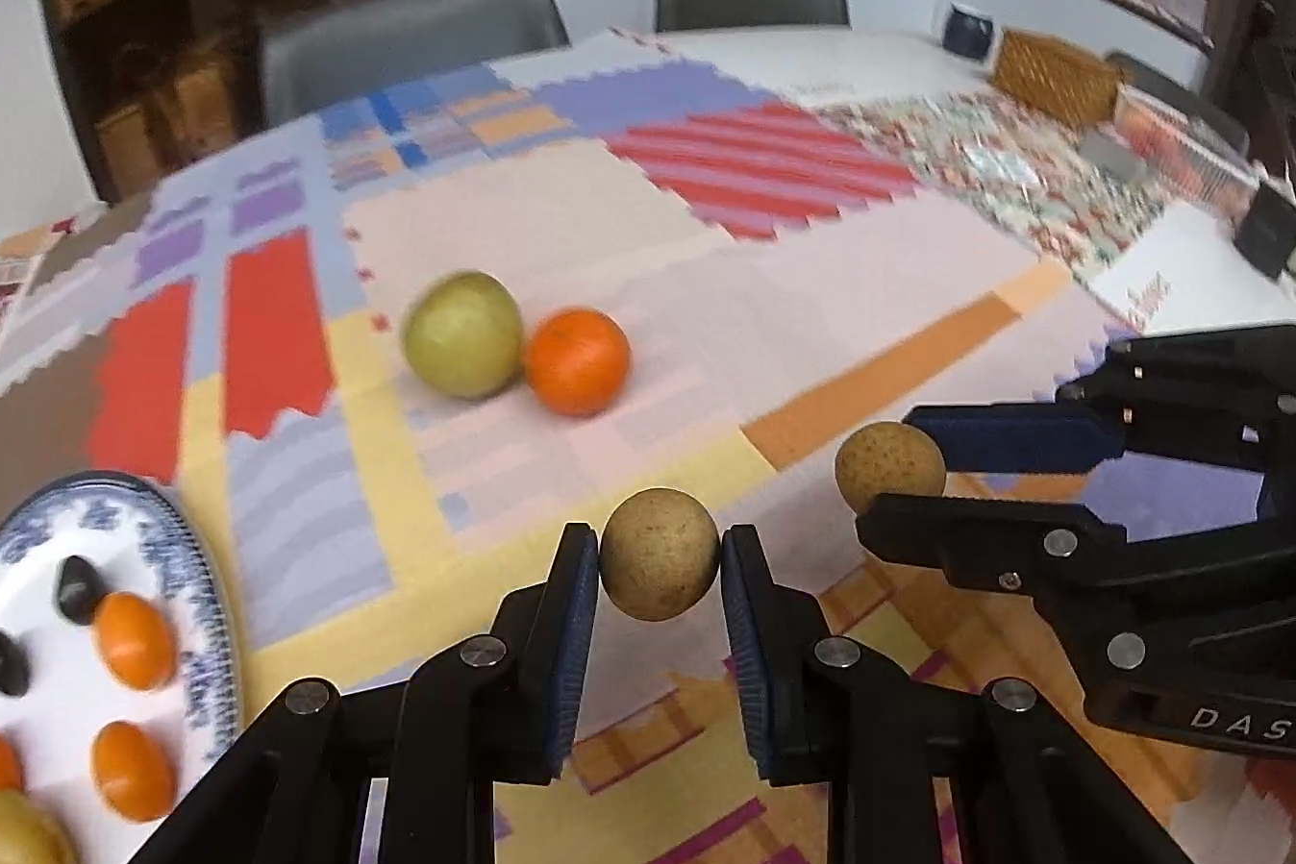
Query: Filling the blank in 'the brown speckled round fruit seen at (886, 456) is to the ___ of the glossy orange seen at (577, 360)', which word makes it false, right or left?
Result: left
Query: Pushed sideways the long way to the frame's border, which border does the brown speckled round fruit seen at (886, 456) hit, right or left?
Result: left
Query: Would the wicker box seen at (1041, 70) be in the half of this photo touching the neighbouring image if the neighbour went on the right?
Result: yes
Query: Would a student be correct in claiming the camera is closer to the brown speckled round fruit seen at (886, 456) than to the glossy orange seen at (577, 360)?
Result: yes
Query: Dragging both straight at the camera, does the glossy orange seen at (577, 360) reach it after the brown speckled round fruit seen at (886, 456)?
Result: yes
